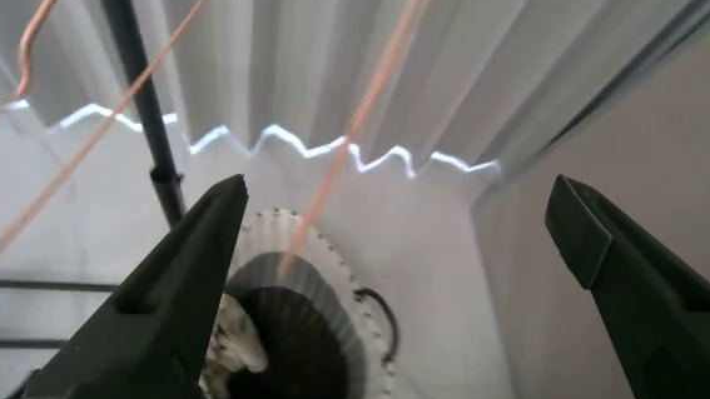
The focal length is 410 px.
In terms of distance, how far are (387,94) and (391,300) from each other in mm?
630

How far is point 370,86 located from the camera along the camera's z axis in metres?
1.183

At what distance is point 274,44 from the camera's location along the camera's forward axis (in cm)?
105.5

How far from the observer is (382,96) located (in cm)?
119.4

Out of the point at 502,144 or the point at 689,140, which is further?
the point at 502,144

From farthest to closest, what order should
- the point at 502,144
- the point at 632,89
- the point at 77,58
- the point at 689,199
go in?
the point at 502,144, the point at 77,58, the point at 632,89, the point at 689,199

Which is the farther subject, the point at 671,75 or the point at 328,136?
the point at 328,136

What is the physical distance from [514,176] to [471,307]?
459mm

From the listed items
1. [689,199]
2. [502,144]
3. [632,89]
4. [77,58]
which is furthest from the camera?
[502,144]

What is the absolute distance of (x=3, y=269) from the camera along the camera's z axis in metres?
1.060

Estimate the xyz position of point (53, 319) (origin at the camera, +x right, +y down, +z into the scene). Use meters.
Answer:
(-0.758, 0.303, 1.028)

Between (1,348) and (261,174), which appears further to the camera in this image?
(261,174)

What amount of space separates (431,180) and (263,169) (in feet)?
2.004

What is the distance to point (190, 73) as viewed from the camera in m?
1.118

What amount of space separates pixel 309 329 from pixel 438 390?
43.2cm

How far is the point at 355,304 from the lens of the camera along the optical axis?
79.5cm

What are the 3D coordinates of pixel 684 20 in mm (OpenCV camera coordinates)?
(835, -454, 981)

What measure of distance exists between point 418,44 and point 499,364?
97.2 centimetres

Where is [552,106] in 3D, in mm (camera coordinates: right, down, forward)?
(651, -305, 1297)

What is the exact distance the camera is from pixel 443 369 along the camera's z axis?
118.2cm

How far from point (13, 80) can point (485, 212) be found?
1495 mm

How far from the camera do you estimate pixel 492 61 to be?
1098 millimetres

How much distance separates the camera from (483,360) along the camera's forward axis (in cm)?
122.0
